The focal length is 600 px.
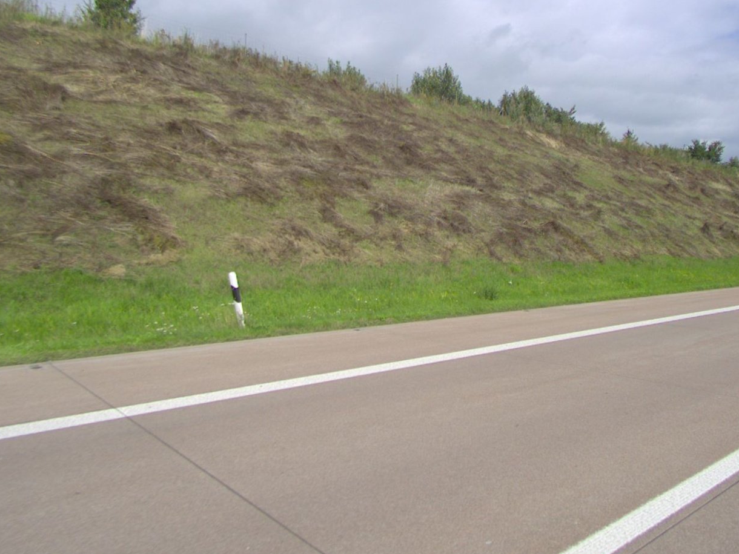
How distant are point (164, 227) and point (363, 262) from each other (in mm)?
5536

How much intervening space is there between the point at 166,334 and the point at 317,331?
2.42 meters

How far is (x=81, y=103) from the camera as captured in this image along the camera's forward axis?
18.4 meters

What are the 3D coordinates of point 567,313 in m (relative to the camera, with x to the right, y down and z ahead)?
(4.18, 0.73, 12.78)

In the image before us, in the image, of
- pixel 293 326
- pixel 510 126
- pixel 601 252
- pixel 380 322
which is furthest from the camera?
pixel 510 126

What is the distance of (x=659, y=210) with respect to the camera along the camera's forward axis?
37.2m

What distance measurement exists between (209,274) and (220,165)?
18.3 ft

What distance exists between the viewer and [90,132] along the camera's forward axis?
16.9 metres

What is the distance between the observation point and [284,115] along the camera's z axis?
79.5 ft

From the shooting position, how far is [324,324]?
10.4m

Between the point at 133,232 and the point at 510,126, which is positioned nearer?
the point at 133,232

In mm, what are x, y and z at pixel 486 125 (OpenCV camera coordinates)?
(7392, -9270, 37644)

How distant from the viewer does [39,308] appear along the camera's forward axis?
36.0ft

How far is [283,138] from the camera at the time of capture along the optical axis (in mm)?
22160

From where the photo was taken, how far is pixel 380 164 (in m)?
24.3

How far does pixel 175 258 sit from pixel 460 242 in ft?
34.9

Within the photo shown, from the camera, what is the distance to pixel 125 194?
15.0 m

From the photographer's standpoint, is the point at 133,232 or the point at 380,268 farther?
the point at 380,268

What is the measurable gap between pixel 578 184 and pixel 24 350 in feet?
104

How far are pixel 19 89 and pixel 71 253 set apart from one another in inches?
291

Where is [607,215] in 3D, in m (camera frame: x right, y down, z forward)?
(12.36, -3.07, 31.09)

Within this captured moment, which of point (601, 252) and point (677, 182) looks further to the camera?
point (677, 182)

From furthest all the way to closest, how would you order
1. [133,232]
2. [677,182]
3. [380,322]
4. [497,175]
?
[677,182] → [497,175] → [133,232] → [380,322]
